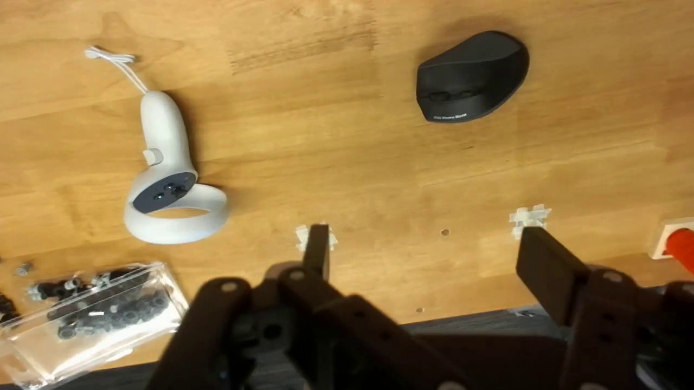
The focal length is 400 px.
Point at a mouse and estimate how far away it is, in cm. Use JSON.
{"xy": [470, 77], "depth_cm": 34.7}
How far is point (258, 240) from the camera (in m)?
0.479
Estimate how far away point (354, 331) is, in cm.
8.7
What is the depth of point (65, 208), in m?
0.443
